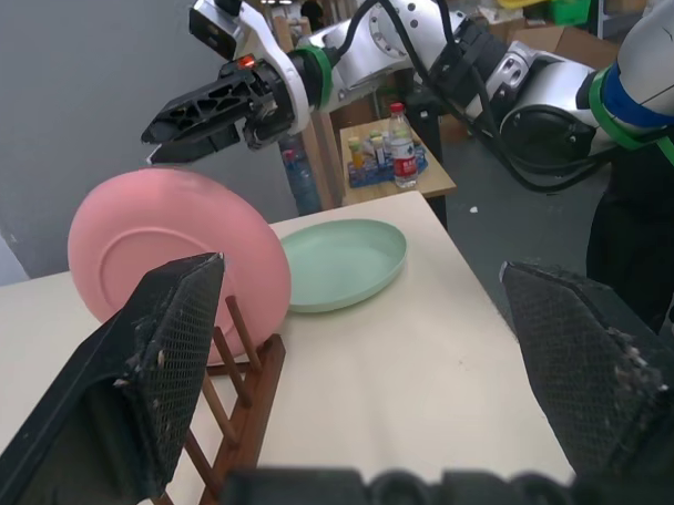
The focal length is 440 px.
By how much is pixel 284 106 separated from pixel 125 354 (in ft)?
0.867

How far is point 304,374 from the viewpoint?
1.238ft

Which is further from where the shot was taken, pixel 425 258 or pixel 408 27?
pixel 425 258

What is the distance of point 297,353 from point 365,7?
290 millimetres

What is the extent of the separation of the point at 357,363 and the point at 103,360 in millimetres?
329

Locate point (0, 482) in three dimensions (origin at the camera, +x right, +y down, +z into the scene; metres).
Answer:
(-0.040, 0.028, 0.051)

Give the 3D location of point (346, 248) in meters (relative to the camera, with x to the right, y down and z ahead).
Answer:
(0.011, -0.005, 0.551)

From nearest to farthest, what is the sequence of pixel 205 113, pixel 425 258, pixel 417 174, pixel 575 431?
pixel 575 431 < pixel 205 113 < pixel 425 258 < pixel 417 174

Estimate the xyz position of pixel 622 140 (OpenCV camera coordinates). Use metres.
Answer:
(0.191, -0.076, 0.290)

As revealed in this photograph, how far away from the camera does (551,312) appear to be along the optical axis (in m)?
0.082

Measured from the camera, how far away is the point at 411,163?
1081 millimetres

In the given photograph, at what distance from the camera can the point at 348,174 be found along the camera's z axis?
1173mm

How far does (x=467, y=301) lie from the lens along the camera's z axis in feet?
1.356

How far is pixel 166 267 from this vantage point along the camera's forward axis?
85mm

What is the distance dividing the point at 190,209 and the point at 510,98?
0.243 meters

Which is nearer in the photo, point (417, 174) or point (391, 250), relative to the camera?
point (391, 250)

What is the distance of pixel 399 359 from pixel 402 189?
0.757 metres

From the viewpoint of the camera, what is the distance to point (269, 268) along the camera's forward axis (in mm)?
316

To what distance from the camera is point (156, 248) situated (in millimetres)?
303

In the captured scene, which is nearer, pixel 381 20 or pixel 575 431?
pixel 575 431

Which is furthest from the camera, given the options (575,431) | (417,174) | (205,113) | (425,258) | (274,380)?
(417,174)

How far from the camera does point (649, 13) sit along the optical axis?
26.4 cm

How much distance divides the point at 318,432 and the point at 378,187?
33.65 inches
